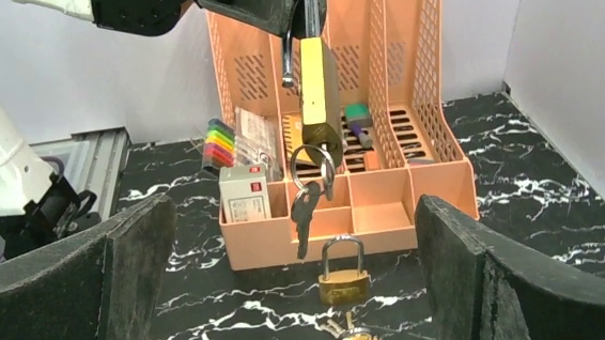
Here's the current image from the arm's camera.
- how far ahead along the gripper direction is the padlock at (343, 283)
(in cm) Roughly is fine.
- 14 centimeters
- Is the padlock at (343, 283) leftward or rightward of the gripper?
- Right
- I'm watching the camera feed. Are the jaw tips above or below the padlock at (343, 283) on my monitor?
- Above
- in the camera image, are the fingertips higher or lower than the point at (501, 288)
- Higher
